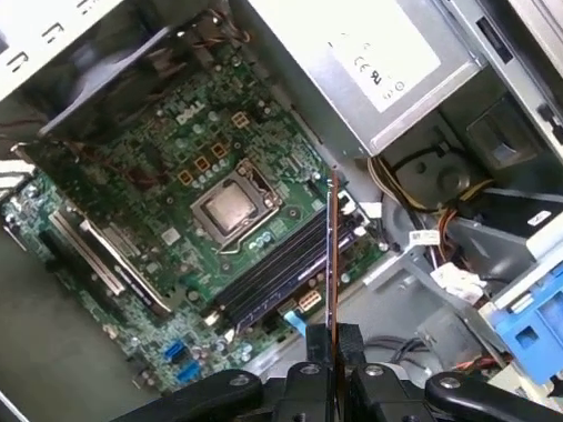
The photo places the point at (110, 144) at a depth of 377 mm.
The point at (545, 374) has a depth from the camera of 238 mm.
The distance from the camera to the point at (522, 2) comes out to 376 mm.
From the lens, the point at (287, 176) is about 380 mm away.
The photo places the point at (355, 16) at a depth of 228 mm.
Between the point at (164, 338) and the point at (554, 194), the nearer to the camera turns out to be the point at (554, 194).
